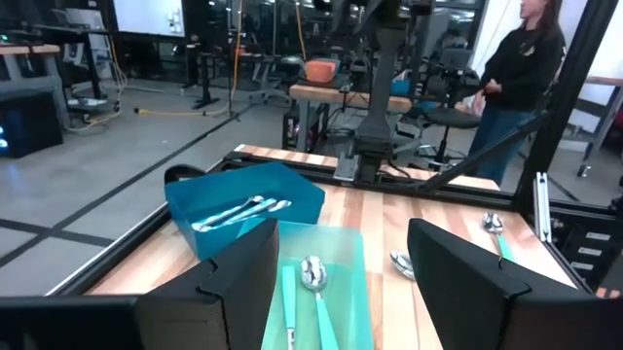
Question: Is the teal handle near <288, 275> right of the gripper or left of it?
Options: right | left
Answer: left

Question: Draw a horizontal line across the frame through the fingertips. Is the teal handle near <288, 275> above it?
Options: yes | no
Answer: no

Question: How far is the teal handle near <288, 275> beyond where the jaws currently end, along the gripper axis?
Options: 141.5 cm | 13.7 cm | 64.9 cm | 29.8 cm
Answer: 29.8 cm

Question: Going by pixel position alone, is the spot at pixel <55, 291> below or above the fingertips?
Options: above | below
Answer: below

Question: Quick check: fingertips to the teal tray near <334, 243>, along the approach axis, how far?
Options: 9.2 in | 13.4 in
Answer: 13.4 in

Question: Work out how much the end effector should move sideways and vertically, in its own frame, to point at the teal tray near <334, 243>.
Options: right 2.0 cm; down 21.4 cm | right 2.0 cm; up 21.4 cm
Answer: right 2.0 cm; down 21.4 cm

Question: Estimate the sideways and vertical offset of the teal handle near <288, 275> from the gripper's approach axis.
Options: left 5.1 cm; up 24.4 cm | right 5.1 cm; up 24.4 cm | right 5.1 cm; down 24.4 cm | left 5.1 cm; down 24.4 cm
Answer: left 5.1 cm; down 24.4 cm

